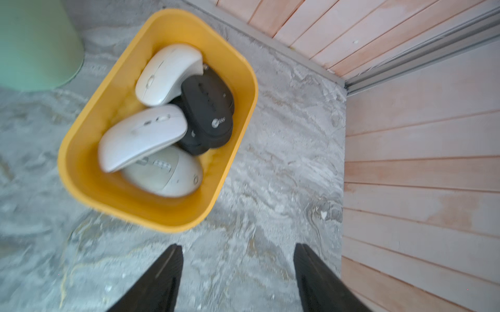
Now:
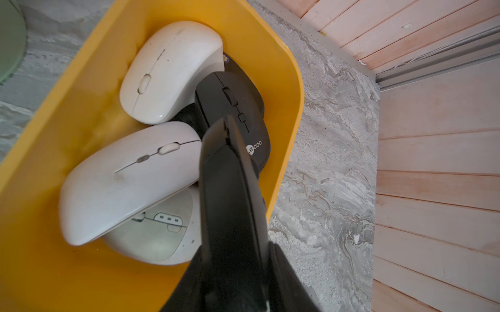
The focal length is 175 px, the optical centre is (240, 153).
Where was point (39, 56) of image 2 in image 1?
[90, 66]
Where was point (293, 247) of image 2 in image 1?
[262, 211]
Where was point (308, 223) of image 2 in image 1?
[276, 194]
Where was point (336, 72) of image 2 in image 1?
[302, 78]
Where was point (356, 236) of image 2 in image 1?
[323, 213]
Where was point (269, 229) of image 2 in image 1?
[241, 193]
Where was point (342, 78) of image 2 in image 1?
[308, 82]
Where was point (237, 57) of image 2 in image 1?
[214, 66]
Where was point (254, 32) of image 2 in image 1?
[222, 49]
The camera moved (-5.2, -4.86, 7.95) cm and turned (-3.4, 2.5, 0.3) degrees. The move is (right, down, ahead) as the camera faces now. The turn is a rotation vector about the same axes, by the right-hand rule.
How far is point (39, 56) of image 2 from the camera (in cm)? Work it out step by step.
In image 1: (90, 66)
Lens distortion: small, but non-square pixels can throw off triangulation
Estimated depth: about 13.7 cm
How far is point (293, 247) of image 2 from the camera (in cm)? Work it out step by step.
In image 1: (262, 211)
Lens distortion: small, but non-square pixels can throw off triangulation
Estimated depth: about 26.3 cm
